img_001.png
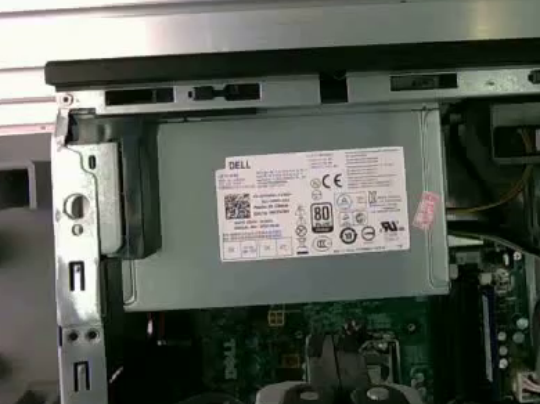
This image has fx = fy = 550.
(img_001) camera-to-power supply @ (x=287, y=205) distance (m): 0.224
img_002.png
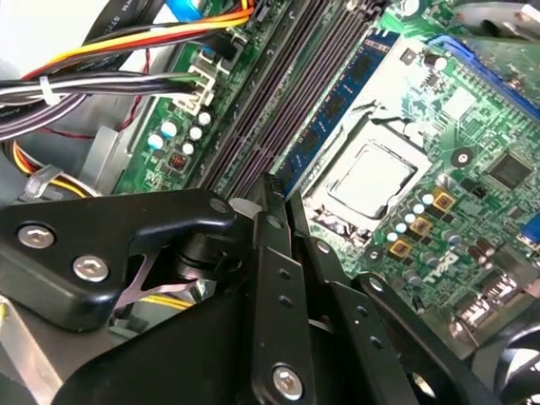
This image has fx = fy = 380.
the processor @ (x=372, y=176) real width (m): 0.037
